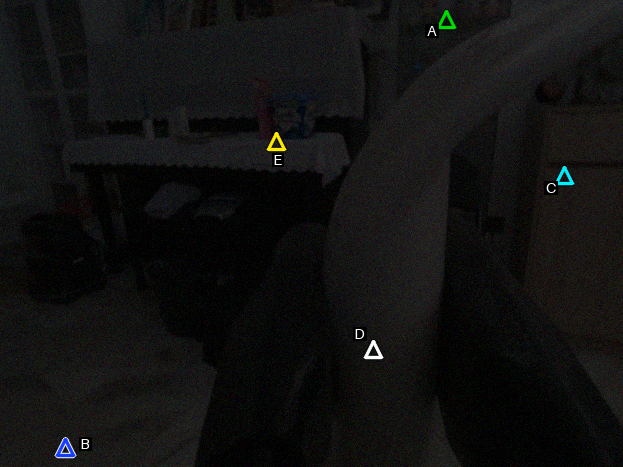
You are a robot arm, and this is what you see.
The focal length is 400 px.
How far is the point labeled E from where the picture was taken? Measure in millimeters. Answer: 1433
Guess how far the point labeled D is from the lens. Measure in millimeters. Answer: 68
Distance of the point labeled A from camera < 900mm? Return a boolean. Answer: False
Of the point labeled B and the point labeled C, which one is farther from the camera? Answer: point labeled C
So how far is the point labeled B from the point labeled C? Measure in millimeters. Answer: 1621
